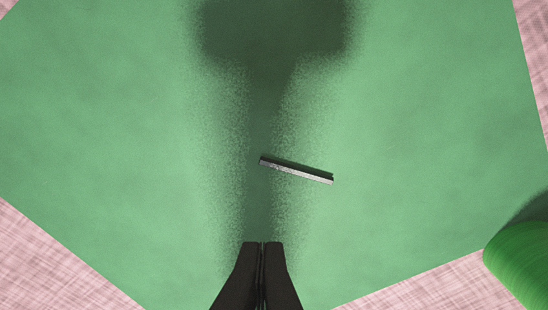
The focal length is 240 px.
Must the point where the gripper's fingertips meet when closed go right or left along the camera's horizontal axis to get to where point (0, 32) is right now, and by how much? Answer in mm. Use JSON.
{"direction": "left", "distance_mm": 214}

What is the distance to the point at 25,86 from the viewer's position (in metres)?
0.213

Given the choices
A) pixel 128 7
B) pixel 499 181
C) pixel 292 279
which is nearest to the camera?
pixel 128 7

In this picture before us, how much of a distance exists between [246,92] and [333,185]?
4.93 inches

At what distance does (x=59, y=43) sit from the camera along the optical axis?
0.652 feet

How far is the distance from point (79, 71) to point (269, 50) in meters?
0.162

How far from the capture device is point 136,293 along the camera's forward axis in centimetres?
31.6

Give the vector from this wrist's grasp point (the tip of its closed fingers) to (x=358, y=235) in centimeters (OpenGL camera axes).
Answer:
(10.2, -3.2, -13.7)

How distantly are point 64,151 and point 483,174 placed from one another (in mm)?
413

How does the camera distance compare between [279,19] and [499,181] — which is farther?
[499,181]

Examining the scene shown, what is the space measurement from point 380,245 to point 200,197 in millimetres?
210

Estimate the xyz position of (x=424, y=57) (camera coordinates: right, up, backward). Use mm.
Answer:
(124, 80, -199)

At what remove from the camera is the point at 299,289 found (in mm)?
309

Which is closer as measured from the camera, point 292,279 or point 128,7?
point 128,7

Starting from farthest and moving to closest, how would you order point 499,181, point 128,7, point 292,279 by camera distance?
point 292,279
point 499,181
point 128,7

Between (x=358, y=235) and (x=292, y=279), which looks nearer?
(x=358, y=235)

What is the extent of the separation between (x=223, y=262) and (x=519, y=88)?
1.117 feet

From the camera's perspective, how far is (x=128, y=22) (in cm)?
19.2

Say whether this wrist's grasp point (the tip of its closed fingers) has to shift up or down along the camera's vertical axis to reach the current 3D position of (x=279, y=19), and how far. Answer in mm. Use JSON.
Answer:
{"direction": "up", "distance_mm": 164}

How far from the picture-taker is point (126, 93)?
214 millimetres

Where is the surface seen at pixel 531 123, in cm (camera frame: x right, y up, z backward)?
(23.4, 2.8, -22.0)

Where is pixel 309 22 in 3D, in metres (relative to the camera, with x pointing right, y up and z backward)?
(0.028, 0.104, -0.190)

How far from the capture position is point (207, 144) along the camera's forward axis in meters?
0.232

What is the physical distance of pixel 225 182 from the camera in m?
0.249

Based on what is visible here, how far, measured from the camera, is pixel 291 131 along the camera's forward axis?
0.226 meters

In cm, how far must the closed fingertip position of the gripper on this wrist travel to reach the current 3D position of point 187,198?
14.8

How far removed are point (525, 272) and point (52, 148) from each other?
1.554 feet
